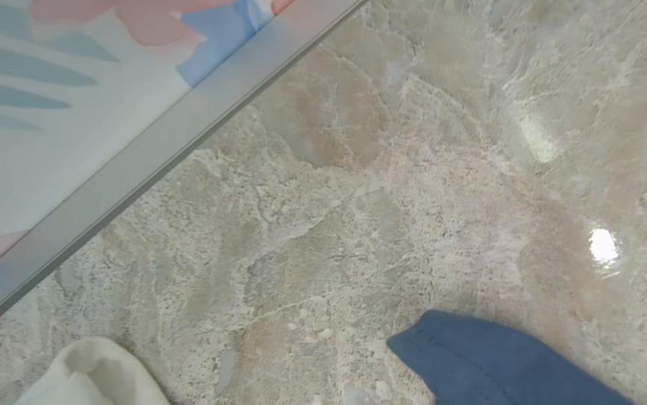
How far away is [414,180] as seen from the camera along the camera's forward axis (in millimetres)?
176

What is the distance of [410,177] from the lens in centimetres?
17.7

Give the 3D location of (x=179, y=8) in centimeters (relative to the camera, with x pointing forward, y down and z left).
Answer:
(20.9, -7.1, 5.3)

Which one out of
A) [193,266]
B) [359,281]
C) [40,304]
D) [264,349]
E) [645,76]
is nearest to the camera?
[645,76]

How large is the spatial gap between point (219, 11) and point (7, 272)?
182 mm

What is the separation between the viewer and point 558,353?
0.144m

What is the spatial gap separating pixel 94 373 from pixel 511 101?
0.208m

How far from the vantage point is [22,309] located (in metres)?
0.282

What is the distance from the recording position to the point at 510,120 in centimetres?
15.9

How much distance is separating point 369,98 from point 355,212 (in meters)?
0.044

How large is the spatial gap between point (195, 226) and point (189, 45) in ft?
0.242

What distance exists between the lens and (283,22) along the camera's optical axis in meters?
0.216

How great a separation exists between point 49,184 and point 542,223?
23.7cm

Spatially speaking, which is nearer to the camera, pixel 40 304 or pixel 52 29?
pixel 52 29

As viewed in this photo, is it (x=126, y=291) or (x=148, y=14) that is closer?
(x=148, y=14)

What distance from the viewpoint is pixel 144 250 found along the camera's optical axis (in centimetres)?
24.2

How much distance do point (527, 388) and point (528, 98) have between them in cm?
9.8

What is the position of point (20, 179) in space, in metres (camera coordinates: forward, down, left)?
(0.260, -0.008, 0.135)

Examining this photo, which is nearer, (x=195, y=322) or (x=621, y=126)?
(x=621, y=126)

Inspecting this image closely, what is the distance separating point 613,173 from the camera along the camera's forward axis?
0.456ft

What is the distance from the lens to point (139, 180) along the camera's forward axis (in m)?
0.248

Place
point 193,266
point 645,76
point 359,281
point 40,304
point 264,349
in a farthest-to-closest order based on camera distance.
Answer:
1. point 40,304
2. point 193,266
3. point 264,349
4. point 359,281
5. point 645,76

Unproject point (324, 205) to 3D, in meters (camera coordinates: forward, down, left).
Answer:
(0.196, 0.002, -0.002)
